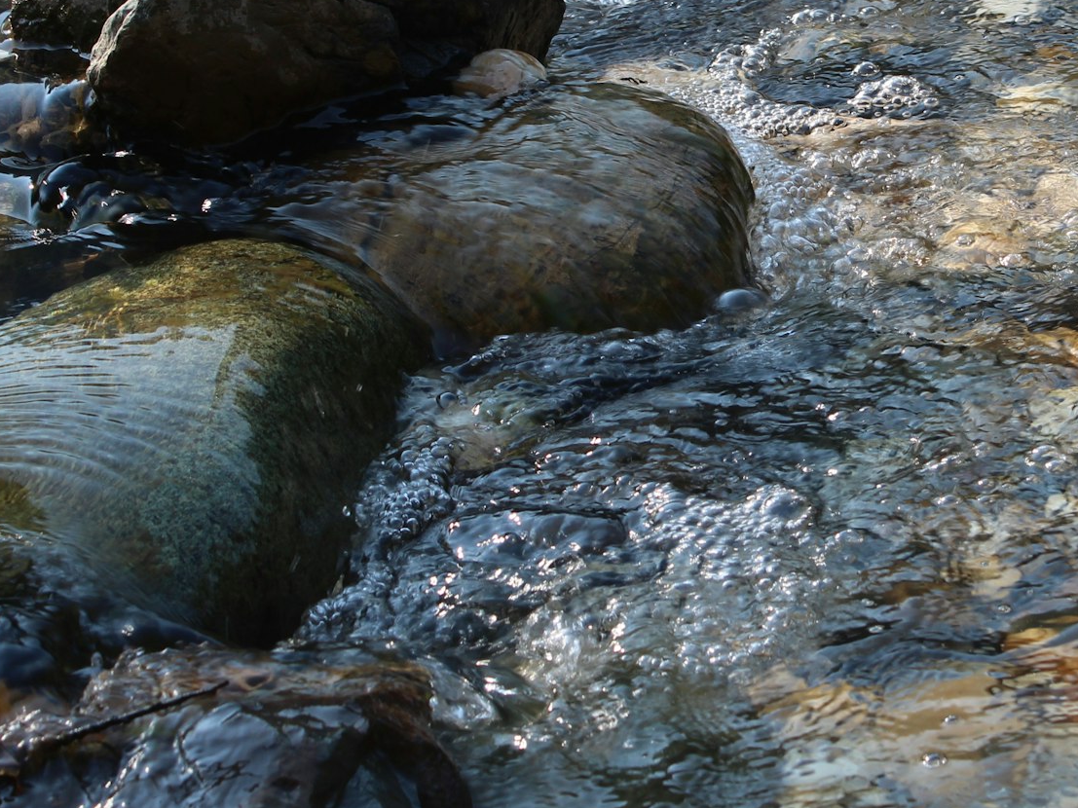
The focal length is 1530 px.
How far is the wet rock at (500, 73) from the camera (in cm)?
434.0
